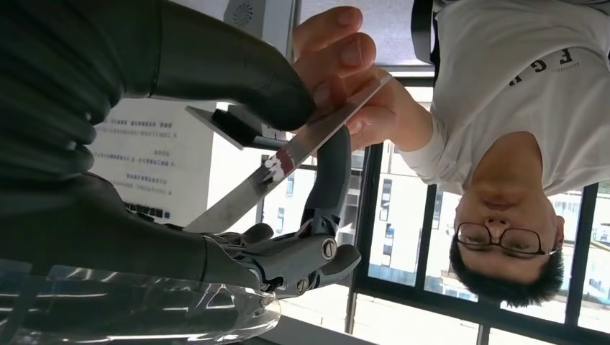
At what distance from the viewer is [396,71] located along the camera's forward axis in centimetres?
327.6

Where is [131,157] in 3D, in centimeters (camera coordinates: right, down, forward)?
(-188.8, -20.3, 335.8)

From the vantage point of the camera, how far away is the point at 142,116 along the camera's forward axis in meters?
3.331

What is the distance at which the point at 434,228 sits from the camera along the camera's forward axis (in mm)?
3416

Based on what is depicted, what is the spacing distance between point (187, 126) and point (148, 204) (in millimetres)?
944

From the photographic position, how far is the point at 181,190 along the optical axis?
316.4 centimetres

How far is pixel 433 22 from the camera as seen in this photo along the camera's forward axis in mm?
856

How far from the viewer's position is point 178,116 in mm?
3199

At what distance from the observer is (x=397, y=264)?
11.605 ft

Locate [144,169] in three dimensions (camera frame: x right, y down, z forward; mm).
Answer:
(-1707, -69, 3301)

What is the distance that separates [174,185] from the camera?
3191 millimetres

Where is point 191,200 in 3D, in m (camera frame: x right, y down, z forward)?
(-1.140, 0.241, 3.130)

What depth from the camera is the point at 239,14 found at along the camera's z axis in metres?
1.230
